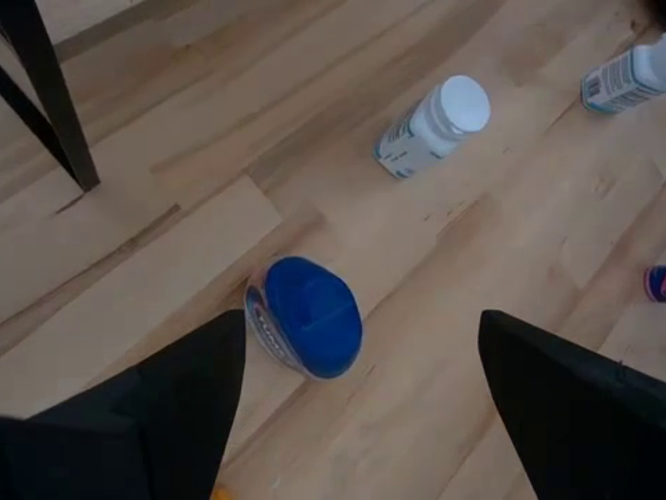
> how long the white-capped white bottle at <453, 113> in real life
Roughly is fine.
I'd put the white-capped white bottle at <453, 113> at 9 centimetres.
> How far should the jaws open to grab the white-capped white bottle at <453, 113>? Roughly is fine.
Looks like 4 centimetres.
